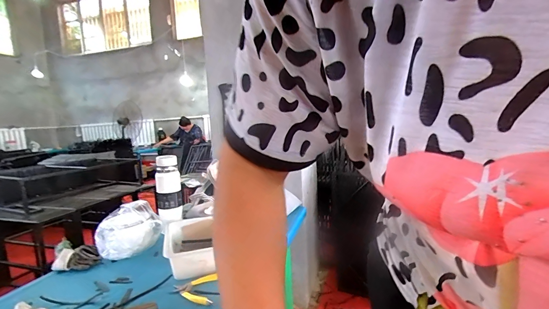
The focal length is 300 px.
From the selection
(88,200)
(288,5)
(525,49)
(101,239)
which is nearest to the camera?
(525,49)

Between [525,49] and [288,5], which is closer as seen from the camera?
[525,49]

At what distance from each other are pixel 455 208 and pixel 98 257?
0.977 meters

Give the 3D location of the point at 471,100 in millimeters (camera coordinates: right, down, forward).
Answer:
(100, -27, 153)

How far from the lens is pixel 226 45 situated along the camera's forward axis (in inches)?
54.00

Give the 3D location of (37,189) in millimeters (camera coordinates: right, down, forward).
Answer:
(-1324, 196, 1673)

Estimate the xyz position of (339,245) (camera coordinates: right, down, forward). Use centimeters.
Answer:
(33.8, 47.3, 155.5)

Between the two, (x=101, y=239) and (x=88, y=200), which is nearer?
(x=101, y=239)

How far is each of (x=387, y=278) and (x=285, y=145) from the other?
9.01 inches

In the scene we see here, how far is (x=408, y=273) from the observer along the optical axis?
0.318 metres

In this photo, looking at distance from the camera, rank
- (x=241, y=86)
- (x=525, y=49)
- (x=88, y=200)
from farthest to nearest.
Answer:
(x=88, y=200) > (x=241, y=86) > (x=525, y=49)

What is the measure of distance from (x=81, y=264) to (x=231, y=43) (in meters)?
1.043

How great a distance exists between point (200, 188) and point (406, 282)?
109.3 cm

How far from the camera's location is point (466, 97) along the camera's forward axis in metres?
0.154

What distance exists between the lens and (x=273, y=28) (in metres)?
0.214

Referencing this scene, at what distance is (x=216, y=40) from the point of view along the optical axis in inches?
52.37

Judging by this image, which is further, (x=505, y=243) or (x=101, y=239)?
(x=101, y=239)

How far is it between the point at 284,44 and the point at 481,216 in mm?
164

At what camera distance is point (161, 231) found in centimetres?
97.6

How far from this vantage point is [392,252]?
348 millimetres

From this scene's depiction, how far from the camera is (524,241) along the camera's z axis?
0.528 ft

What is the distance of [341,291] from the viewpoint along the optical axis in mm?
1460

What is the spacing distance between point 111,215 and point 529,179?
108.1 cm
